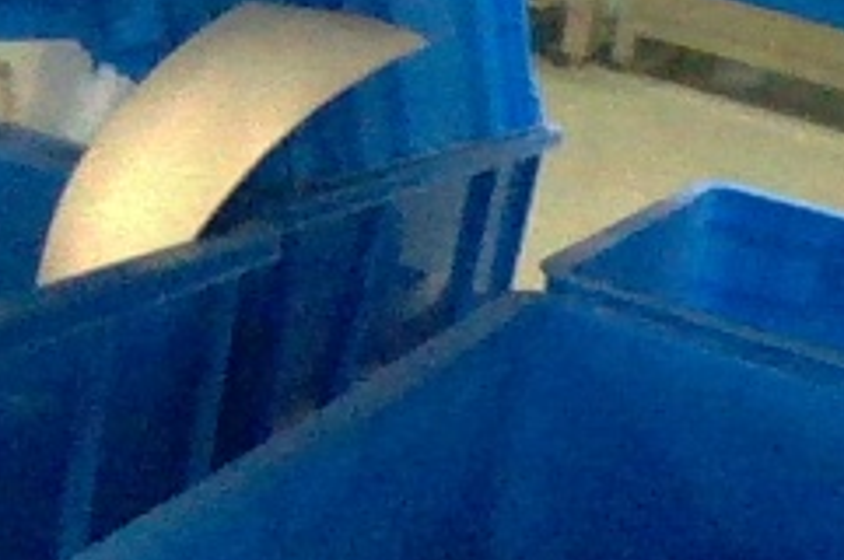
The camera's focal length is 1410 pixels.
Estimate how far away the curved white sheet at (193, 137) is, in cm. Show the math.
Physical size ≈ 19.1 cm
Endpoints: (40, 270), (342, 10)
Size in pixels = sqrt((342 - 40)^2 + (270 - 10)^2) = 399 px
Depth = focal length * physical size / size in pixels = 1410 * 19.1 / 399 = 67.5 cm
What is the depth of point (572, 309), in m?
0.665
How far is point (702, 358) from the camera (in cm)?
65.9
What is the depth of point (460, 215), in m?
0.977
